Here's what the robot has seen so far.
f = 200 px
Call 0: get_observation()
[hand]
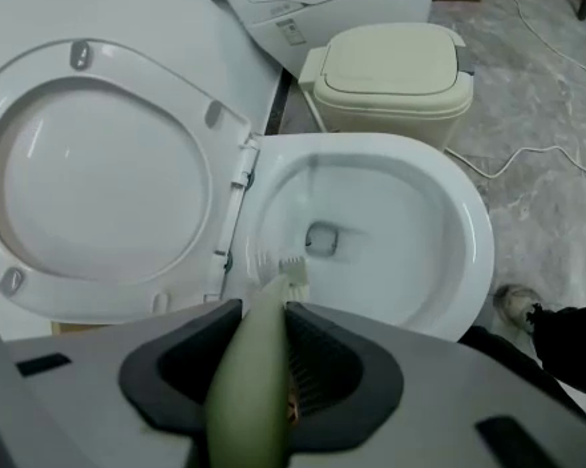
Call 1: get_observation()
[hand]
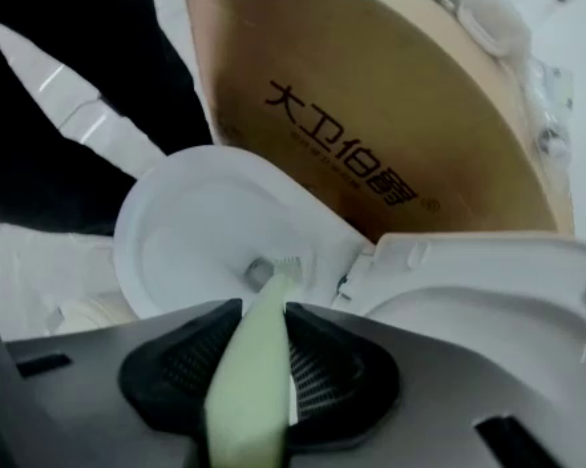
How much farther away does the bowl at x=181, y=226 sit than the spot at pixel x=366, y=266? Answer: ~3.5 inches
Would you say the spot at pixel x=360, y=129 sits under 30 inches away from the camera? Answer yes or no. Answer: yes
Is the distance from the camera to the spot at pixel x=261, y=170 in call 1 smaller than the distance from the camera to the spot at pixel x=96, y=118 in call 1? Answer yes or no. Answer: yes
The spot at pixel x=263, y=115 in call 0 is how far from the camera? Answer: ~28.8 inches
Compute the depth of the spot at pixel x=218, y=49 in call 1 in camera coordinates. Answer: ~11.3 inches
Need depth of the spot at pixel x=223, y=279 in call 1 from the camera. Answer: ~18.3 inches
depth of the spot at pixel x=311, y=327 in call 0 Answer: ~3.5 inches
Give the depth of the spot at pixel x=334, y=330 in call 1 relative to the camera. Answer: ~3.1 inches
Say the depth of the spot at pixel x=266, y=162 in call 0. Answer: ~14.3 inches
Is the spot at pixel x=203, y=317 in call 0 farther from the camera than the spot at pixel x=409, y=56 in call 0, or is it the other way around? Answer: the spot at pixel x=409, y=56 in call 0
